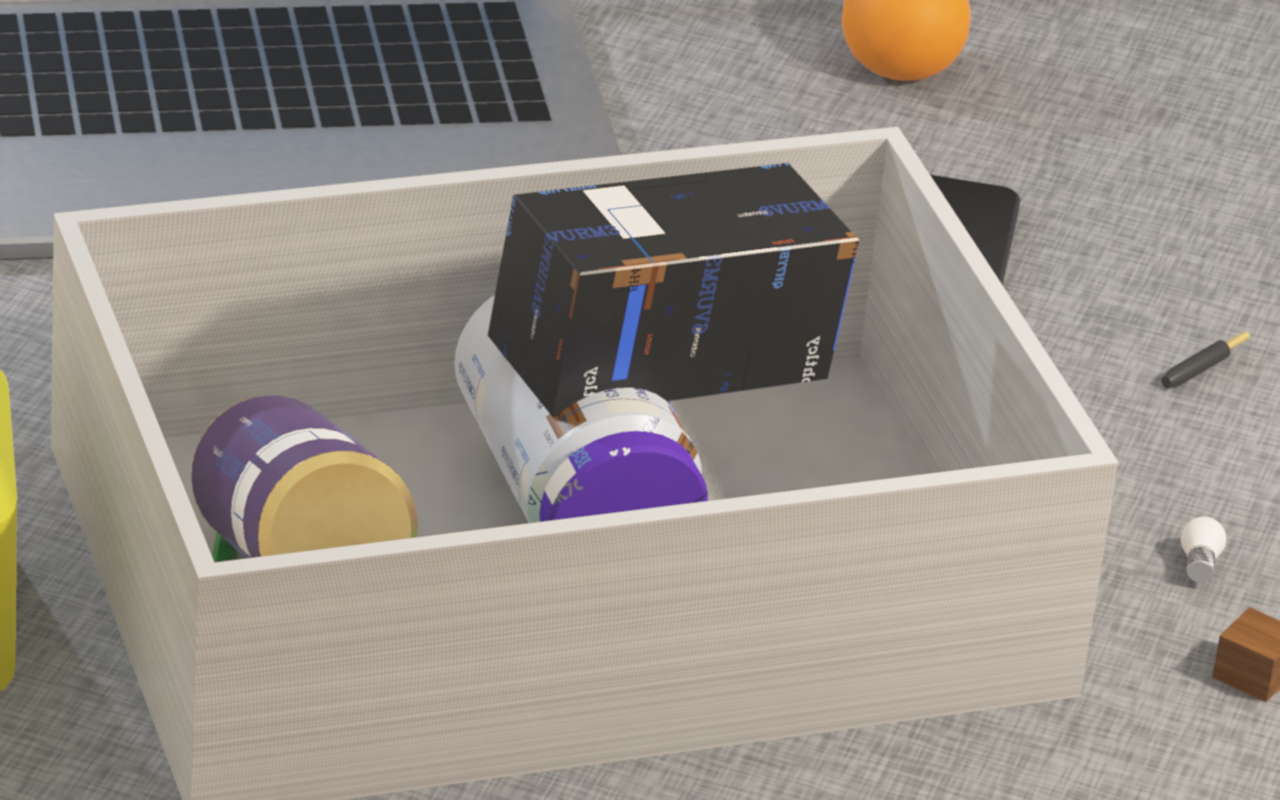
Operator: The box at x=672, y=285: how wide (meters)? Roughly is fine.
Robot: 0.1 m
